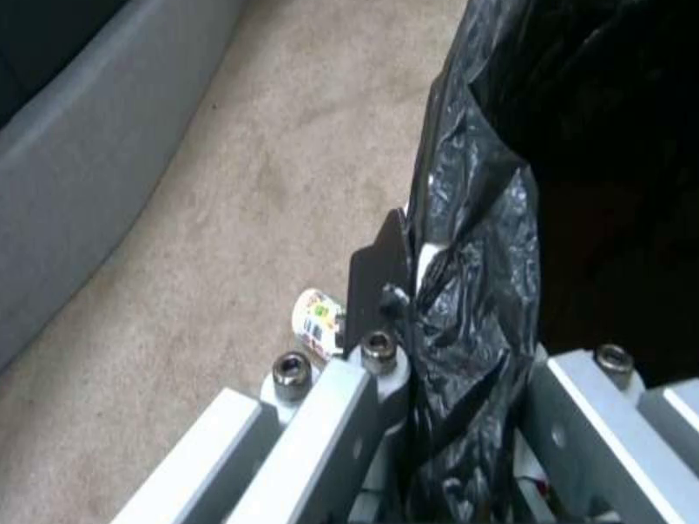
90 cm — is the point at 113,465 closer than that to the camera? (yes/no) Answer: yes
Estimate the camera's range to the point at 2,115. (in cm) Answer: about 49.8 cm
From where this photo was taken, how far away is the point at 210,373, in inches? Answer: about 20.2 in
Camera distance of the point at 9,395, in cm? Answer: about 54.6 cm
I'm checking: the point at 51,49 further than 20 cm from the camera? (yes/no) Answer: yes
